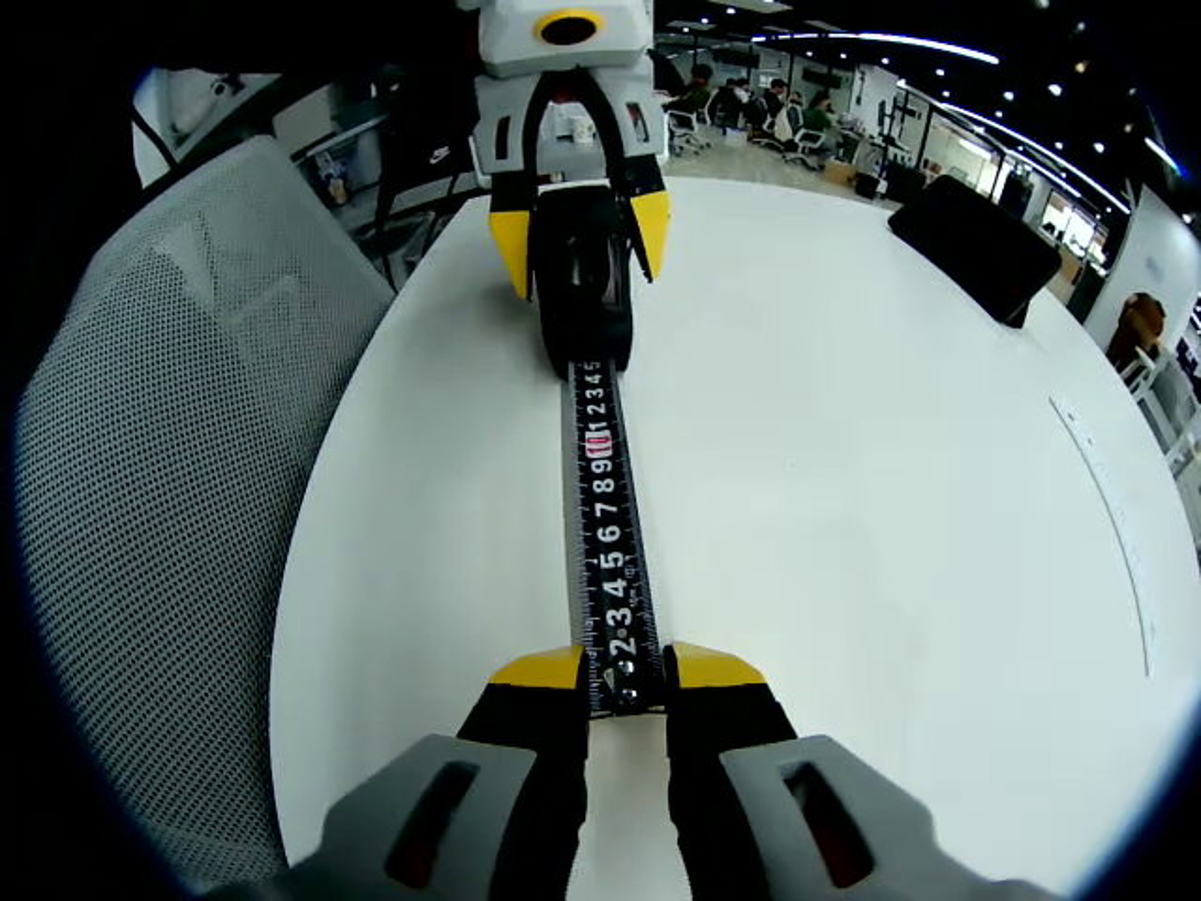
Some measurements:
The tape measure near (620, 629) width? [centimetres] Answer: About 2.2 cm.
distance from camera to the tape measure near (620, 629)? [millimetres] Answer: Approximately 120 mm.
